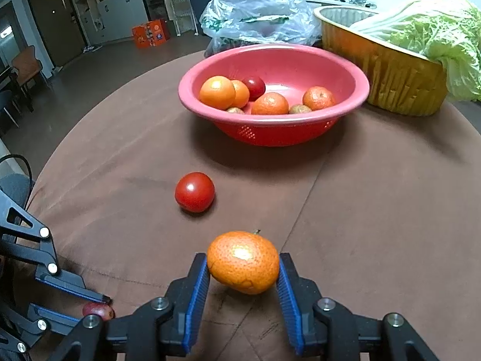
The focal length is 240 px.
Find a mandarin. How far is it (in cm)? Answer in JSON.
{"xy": [243, 261], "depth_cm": 10.5}
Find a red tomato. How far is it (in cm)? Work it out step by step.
Location: (194, 192)
Edges: (180, 178), (210, 207)
Apparent size = √((210 - 180)² + (207 - 178)²) = 42 px
Real size ≈ 3.2 cm
Distance from the camera = focal length × real size / apparent size = 240 × 3.2 / 42 = 18.3 cm
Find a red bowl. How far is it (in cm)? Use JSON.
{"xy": [318, 60], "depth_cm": 24.9}
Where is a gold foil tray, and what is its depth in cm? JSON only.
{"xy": [395, 78], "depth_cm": 20.9}
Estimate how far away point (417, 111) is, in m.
0.233
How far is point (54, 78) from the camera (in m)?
2.999
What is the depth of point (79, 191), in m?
0.230
